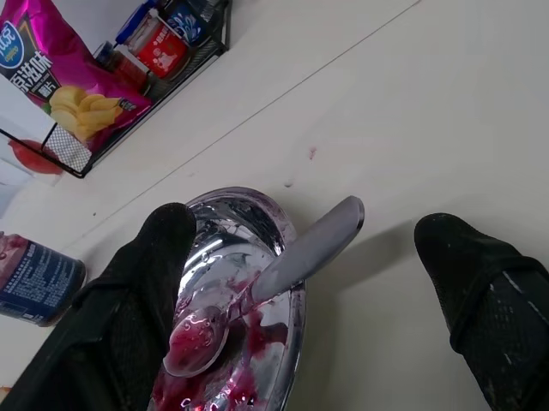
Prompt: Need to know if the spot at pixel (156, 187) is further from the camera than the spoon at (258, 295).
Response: yep

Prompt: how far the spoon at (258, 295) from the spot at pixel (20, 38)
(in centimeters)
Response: Estimated: 43.8 cm.

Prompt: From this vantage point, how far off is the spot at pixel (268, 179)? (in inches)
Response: Maybe 7.5 in.

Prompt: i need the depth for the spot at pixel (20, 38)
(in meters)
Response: Roughly 0.376 m from the viewpoint.

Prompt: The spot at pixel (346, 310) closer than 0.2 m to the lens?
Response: yep

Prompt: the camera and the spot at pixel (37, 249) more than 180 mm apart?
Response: yep

